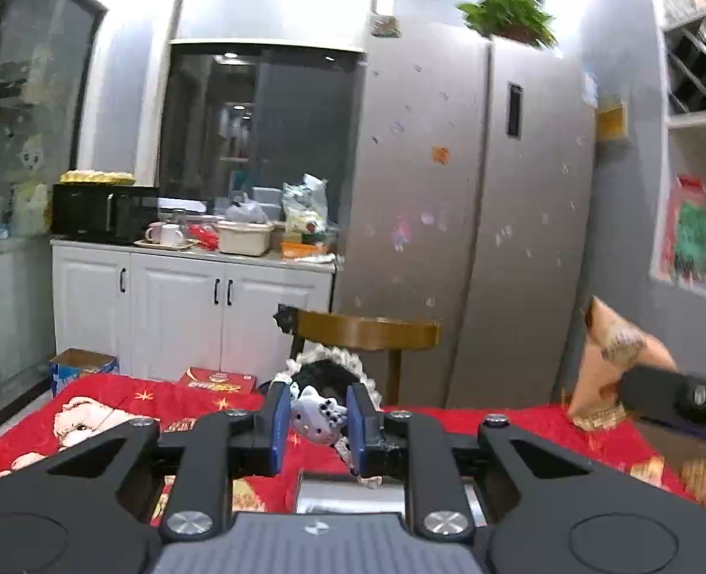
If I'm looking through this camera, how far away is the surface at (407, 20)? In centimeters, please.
132.8 cm
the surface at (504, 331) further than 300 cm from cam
no
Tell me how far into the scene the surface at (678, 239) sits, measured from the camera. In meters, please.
1.095 m
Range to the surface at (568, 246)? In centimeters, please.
152.2 cm
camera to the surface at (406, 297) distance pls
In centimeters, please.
151.8 cm
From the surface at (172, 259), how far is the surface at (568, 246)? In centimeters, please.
164.3 cm
